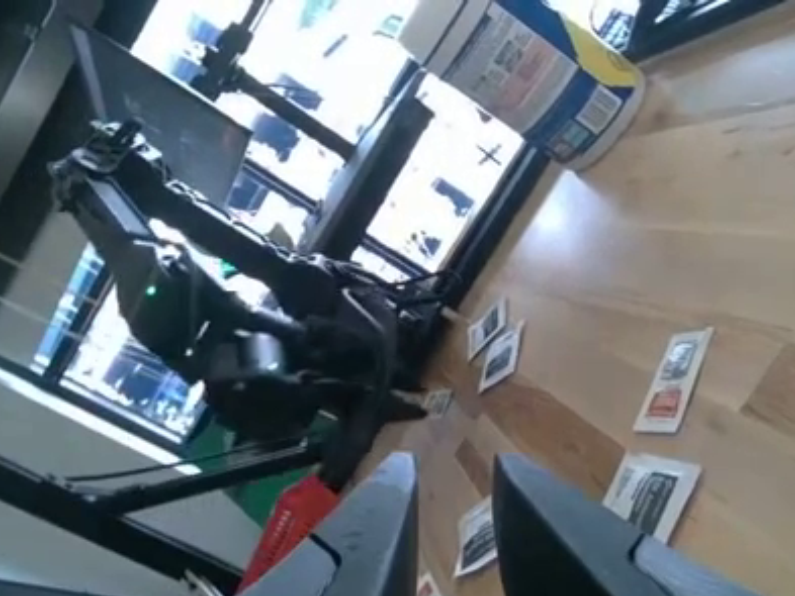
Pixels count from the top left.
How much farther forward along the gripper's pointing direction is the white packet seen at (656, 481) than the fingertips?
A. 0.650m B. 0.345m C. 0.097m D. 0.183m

D

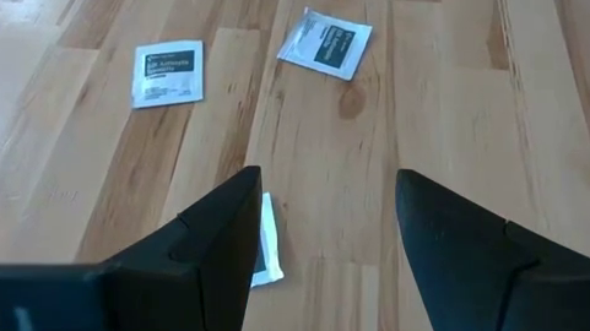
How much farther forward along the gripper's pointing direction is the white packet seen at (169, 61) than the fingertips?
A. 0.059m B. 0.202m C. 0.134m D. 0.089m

B

